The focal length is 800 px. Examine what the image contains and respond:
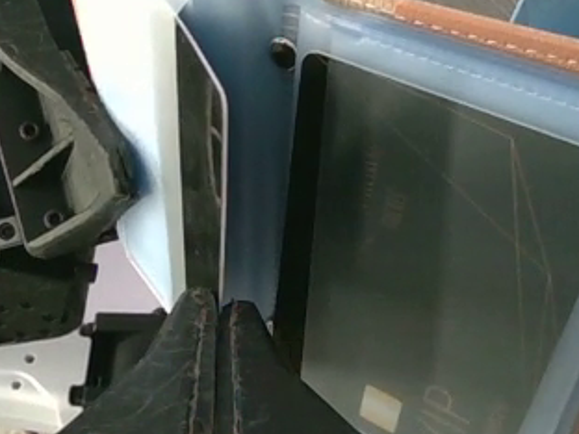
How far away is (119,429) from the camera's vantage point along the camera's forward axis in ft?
0.265

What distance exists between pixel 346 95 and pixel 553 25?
0.813ft

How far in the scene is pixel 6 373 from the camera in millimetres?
477

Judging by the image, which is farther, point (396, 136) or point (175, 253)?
point (175, 253)

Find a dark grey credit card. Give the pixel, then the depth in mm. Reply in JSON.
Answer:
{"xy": [457, 242], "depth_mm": 138}

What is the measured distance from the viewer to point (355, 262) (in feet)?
0.505

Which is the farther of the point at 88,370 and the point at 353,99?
the point at 88,370

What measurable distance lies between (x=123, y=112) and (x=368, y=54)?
0.249 ft

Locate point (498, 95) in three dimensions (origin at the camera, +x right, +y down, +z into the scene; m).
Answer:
(0.031, -0.018, 0.122)

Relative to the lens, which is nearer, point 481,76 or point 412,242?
point 481,76

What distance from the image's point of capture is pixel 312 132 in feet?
0.489

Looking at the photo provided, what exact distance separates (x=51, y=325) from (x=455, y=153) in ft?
0.978

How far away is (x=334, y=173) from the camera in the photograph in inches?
5.88

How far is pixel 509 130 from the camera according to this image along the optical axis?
0.405 feet

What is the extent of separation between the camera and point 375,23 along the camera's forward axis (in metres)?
0.133

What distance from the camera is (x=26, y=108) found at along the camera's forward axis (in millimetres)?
247

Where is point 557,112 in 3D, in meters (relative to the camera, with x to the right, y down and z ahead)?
(0.038, -0.015, 0.117)

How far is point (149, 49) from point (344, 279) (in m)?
0.061
